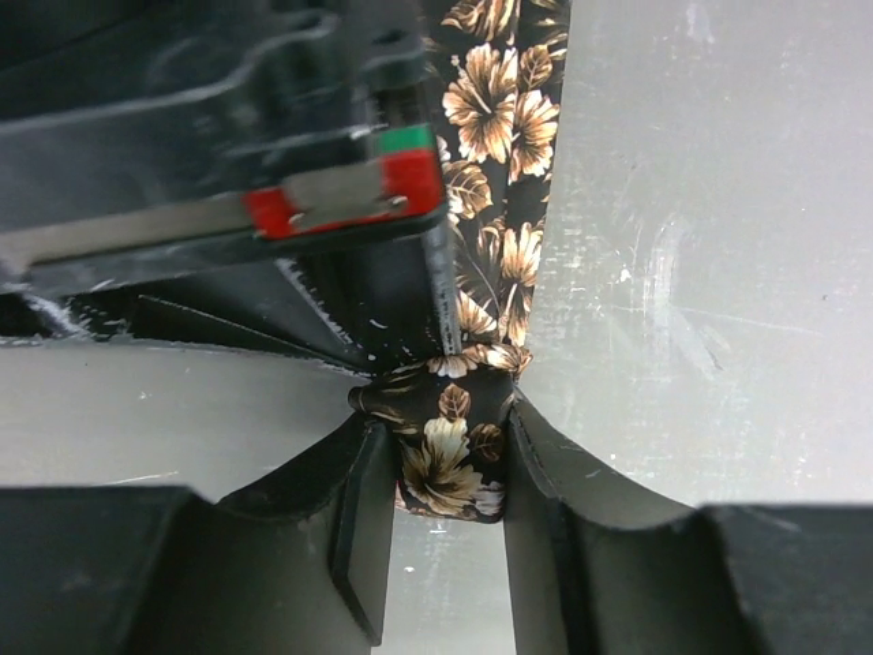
To grab the fabric @ (495, 51), do I steer left or right?
A. left
B. right
-> B
